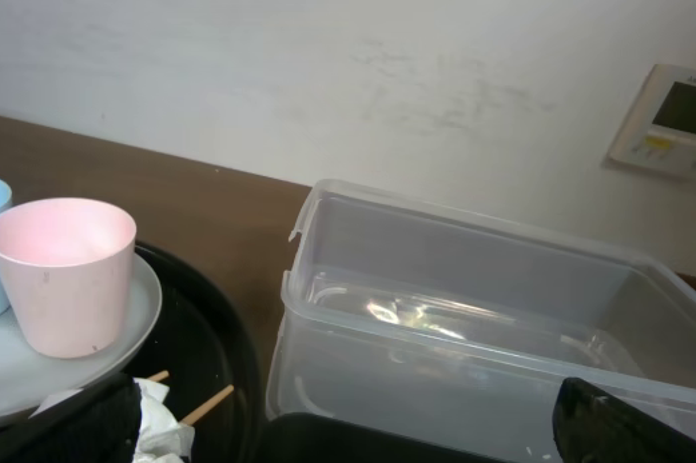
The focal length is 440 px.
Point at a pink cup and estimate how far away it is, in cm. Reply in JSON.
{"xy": [62, 267], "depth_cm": 23.5}
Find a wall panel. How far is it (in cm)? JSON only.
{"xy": [689, 120], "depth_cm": 54.8}
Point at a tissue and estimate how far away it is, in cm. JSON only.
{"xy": [162, 427], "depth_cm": 20.9}
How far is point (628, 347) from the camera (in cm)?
39.7
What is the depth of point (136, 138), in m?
0.62
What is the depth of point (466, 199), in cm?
62.6
